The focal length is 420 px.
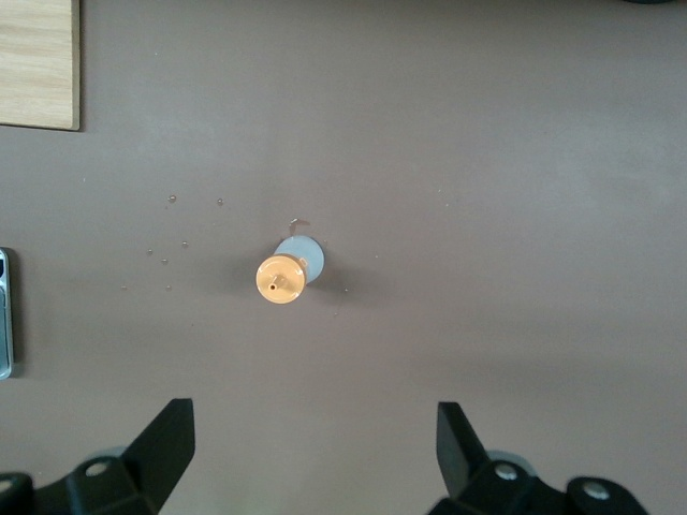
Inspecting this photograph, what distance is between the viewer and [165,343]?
631 millimetres

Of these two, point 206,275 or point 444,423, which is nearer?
point 444,423

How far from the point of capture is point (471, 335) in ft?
2.027

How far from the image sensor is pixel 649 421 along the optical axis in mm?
631

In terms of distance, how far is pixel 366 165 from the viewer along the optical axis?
0.585 metres

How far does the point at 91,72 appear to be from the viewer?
575 millimetres

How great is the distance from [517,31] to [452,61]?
0.095m

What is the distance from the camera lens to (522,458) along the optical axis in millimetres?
645

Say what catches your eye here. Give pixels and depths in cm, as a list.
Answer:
- bottle (288, 269): 44.6 cm

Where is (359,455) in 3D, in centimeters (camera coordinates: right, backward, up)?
(2.0, -65.1, -30.9)

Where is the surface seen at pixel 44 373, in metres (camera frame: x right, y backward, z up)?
(-0.471, -0.642, -0.179)

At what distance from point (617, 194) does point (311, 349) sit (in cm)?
49.4

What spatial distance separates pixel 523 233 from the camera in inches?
23.40

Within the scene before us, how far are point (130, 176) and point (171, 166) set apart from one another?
0.204ft

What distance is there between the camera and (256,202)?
59.7 cm

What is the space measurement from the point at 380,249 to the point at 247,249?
0.194m

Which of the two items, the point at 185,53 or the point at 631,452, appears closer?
the point at 185,53

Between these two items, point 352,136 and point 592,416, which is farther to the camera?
point 592,416
